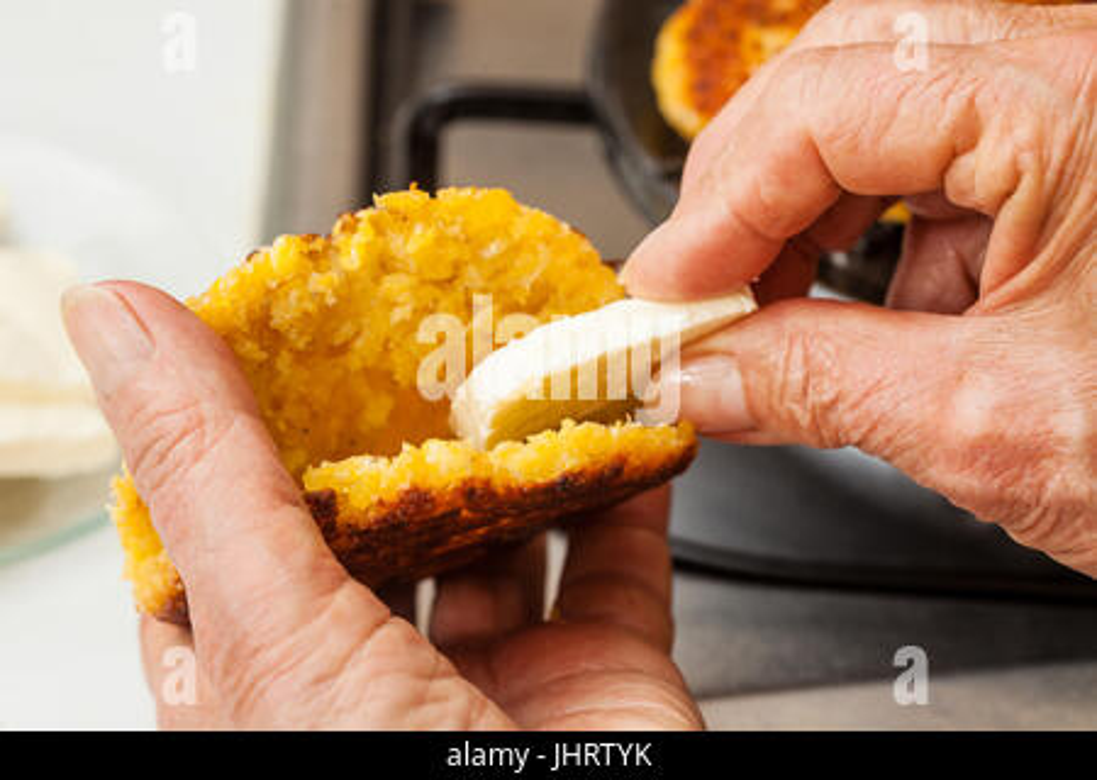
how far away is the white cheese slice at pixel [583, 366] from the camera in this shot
Estimated at 296 millimetres.

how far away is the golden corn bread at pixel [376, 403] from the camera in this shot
Estimated at 311 millimetres.

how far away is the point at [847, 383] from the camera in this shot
Estimated at 304 millimetres.

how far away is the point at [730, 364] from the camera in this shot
Estimated at 314 millimetres.

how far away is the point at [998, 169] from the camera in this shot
Estimated at 294 millimetres.

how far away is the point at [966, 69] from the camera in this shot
Estimated at 293 millimetres.

